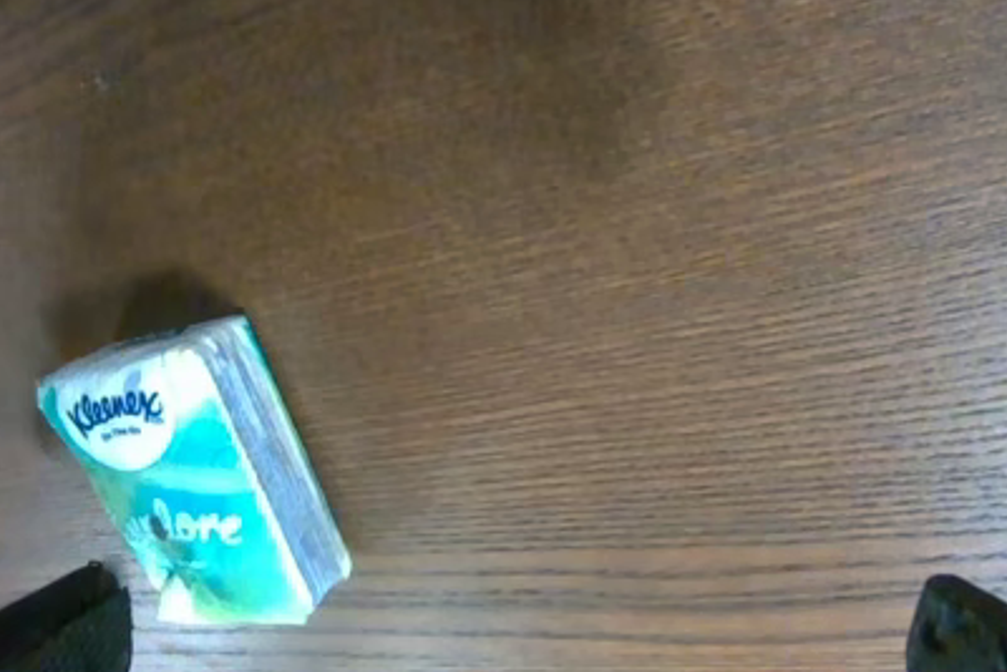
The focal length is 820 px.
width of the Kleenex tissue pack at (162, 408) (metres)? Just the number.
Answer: 0.049
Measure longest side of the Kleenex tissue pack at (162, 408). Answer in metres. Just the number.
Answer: 0.073
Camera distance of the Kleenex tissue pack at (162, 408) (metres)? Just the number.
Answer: 0.186
